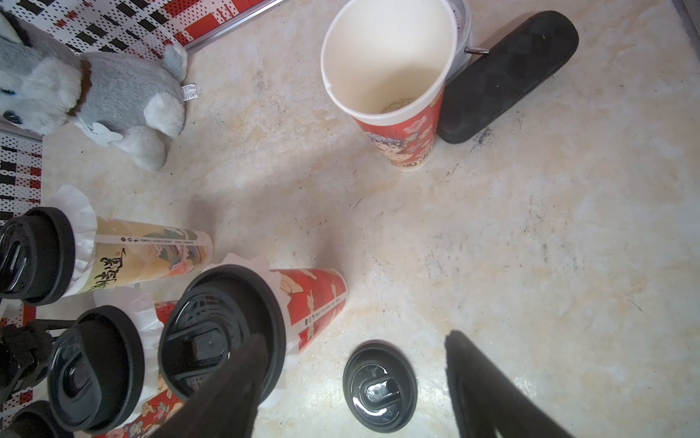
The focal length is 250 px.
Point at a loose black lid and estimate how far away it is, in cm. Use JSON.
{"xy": [379, 386], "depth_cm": 28.3}
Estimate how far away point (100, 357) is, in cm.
18.0
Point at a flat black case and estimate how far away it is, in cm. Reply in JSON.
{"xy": [508, 76], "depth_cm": 26.3}
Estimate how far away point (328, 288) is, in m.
0.26
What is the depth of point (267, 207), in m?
0.38
